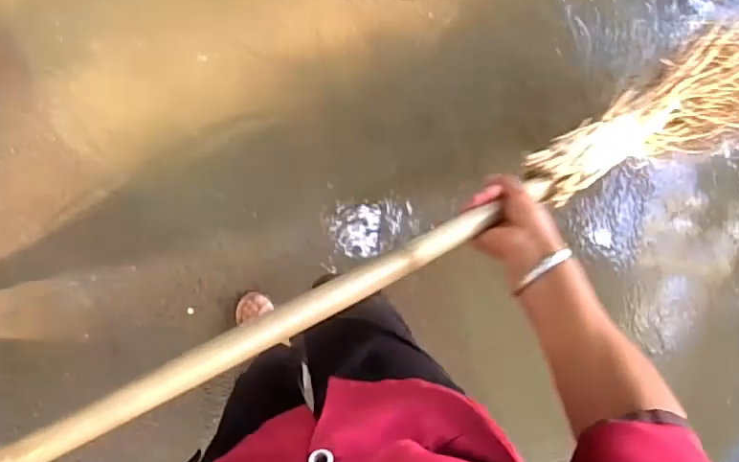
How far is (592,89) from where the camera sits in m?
1.489

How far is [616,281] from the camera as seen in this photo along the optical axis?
1507 mm

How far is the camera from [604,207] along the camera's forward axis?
1.492 metres

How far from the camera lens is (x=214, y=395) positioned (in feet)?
4.203

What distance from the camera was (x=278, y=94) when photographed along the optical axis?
1286 millimetres

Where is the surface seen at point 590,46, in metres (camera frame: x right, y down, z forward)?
(0.615, -0.509, 1.486)

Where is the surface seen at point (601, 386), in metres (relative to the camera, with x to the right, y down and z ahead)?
(0.189, 0.118, 0.436)

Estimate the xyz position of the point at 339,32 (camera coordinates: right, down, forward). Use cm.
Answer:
(-5.8, -46.4, 132.9)

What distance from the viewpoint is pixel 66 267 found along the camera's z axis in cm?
120.1

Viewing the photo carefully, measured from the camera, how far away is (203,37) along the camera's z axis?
4.092 ft

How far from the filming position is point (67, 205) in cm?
119.2

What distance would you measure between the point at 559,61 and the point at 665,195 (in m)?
0.475

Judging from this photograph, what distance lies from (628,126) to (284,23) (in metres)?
0.813

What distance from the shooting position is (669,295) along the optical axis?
151.4 centimetres
